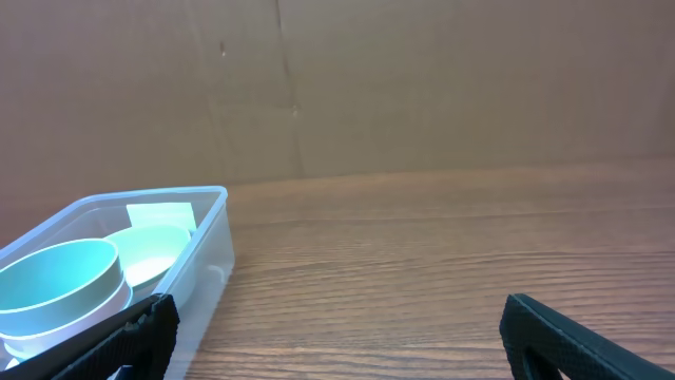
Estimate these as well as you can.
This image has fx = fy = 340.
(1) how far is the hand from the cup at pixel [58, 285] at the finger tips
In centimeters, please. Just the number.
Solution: 27.0
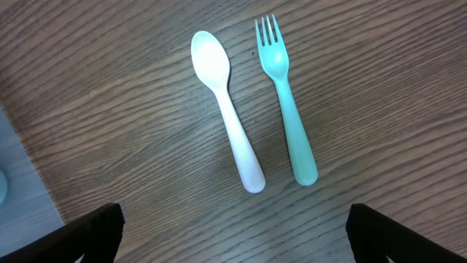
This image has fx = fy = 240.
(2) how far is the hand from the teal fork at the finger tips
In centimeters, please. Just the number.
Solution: 14.6
